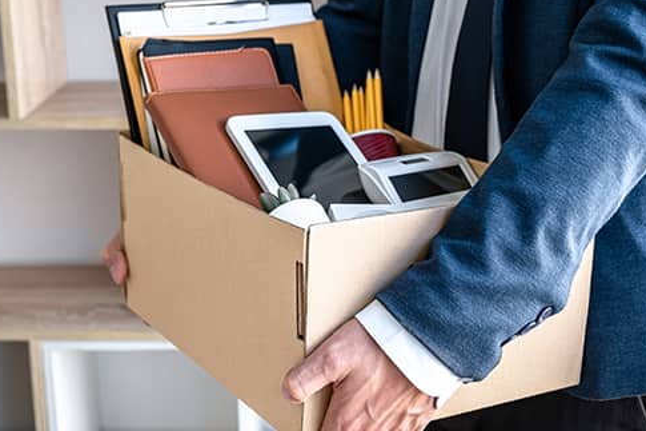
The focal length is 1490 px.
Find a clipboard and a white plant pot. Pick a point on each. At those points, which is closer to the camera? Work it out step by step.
Clipboard: at (307, 66), depth: about 154.3 cm
White plant pot: at (301, 212), depth: about 124.8 cm
Depths: 124.8 < 154.3
Closer: white plant pot
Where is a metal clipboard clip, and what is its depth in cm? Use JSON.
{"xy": [216, 11], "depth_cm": 153.0}
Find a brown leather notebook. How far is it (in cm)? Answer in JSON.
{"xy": [211, 135], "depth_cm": 138.4}
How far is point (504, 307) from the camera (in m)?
1.21
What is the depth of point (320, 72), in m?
1.55
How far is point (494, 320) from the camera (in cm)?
120.3
